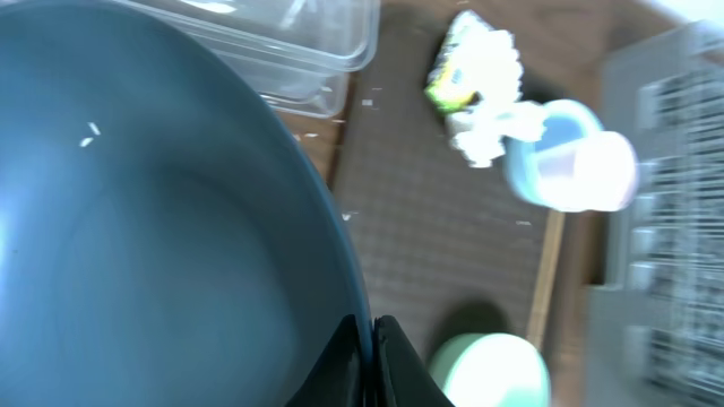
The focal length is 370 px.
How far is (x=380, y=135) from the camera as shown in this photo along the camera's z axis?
0.35 meters

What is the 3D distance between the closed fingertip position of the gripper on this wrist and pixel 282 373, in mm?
39

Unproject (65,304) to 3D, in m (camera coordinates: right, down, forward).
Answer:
(-0.107, 0.036, 0.130)

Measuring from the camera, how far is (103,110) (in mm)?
124

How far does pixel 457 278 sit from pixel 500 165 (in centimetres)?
13.5

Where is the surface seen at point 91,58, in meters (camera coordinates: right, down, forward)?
(-0.085, -0.045, 0.113)

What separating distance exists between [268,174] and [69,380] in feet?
0.34

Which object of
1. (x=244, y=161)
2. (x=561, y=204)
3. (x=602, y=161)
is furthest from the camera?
(x=561, y=204)

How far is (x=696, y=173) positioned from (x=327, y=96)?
0.39 metres

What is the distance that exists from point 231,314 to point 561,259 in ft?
1.38

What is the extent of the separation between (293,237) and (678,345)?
44.1 centimetres

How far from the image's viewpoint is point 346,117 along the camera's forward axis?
33.7 cm

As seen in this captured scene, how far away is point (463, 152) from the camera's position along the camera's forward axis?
38.8cm

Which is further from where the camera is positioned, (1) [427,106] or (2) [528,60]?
(2) [528,60]

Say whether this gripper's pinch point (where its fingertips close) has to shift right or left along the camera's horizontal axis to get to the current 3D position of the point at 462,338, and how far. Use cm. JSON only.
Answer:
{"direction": "right", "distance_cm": 9.8}

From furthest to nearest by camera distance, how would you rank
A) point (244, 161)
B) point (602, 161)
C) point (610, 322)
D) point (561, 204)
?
point (610, 322), point (561, 204), point (602, 161), point (244, 161)

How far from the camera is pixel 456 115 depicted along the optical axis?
358 millimetres

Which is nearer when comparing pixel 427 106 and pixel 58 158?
pixel 58 158

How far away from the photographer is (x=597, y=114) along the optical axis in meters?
0.48

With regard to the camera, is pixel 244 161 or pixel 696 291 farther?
pixel 696 291

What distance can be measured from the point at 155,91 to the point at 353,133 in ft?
0.76

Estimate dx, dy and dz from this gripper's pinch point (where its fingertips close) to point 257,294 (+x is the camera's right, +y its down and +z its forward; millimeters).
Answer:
(-34, -4, 25)

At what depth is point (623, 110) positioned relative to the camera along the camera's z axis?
455mm

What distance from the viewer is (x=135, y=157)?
12.9 cm

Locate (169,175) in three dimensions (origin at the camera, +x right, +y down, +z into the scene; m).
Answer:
(-0.068, -0.010, 0.128)

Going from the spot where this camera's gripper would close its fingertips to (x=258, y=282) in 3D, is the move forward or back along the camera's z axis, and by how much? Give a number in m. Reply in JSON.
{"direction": "forward", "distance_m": 0.025}

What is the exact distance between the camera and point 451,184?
0.38 meters
